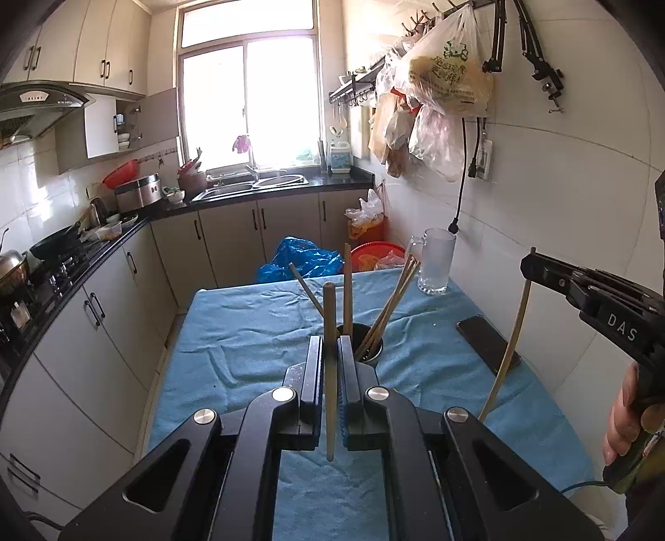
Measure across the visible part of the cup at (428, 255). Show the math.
Actual span ≈ 16.6 cm
Edges: (422, 291), (434, 227)
Span in pixels = √((434 - 422)² + (291 - 227)²) = 65 px
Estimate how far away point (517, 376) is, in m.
0.370
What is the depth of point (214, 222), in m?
1.411
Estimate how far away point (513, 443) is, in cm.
25.8
